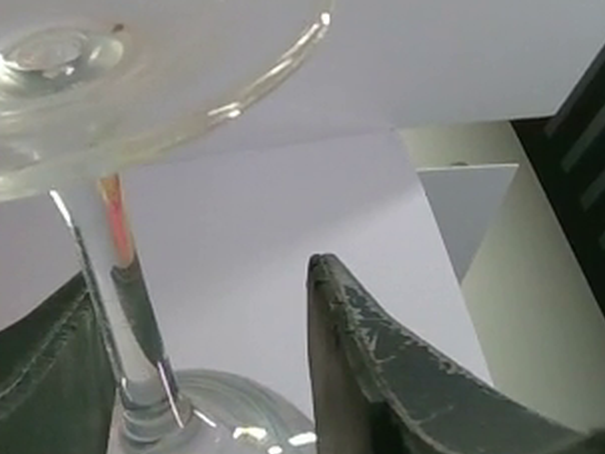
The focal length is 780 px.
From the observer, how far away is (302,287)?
1.08 meters

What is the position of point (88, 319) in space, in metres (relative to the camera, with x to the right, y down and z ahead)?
(-0.030, 0.013, 0.110)

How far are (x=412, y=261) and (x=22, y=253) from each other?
0.54m

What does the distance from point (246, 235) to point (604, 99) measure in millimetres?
1698

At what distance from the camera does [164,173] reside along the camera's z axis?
1.14 m

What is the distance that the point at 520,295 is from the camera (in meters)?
2.59

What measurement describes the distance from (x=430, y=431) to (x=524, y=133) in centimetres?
293.4

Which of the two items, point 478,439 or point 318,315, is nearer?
point 478,439

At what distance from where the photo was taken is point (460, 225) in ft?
5.27

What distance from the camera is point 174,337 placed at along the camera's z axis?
3.340 feet

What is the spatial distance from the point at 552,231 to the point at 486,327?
0.46m

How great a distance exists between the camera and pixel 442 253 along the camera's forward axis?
1.14 meters

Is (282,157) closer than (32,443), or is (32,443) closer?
(32,443)

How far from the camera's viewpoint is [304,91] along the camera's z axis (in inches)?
42.04

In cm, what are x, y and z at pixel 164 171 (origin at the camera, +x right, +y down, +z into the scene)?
(-20.5, -8.4, 114.3)

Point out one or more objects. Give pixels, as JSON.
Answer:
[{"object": "stem", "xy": [118, 303]}]

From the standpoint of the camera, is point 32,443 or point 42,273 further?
point 42,273

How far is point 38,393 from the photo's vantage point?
0.09m
